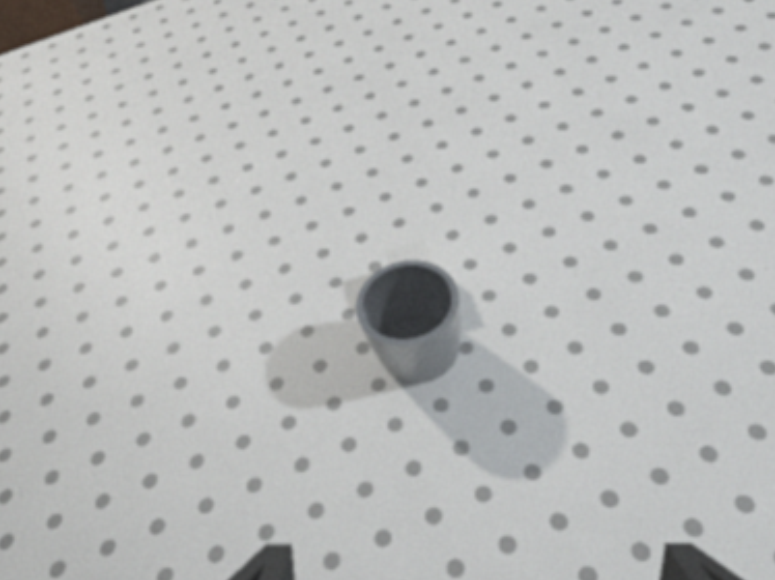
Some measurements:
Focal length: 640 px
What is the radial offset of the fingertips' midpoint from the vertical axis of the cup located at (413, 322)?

approx. 16.4 cm

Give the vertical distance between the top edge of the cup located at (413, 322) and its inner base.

approx. 4.1 cm

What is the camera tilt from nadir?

approx. 38°

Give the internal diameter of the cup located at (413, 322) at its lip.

approx. 4.5 cm

